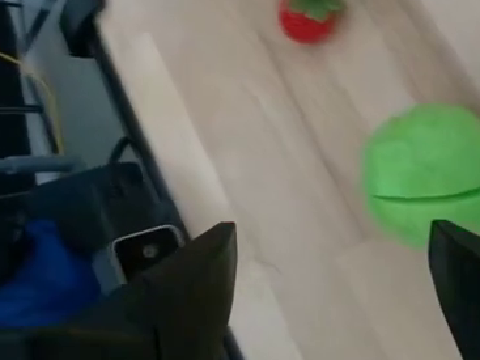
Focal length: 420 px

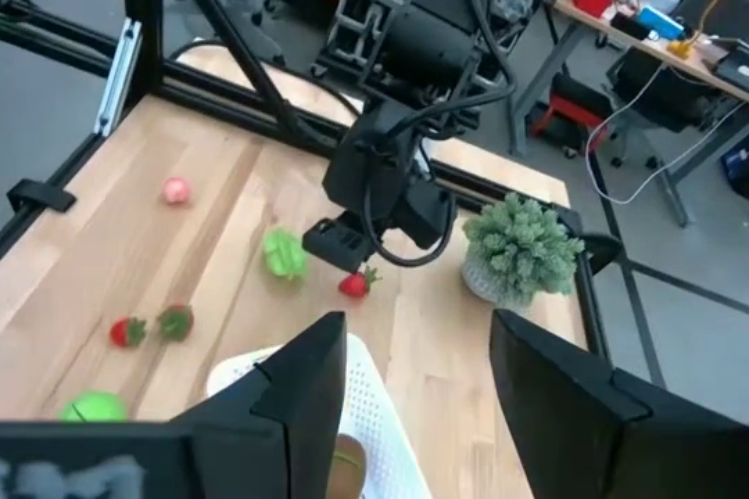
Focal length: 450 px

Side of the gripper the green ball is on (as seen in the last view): left
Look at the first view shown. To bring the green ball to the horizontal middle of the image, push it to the left.
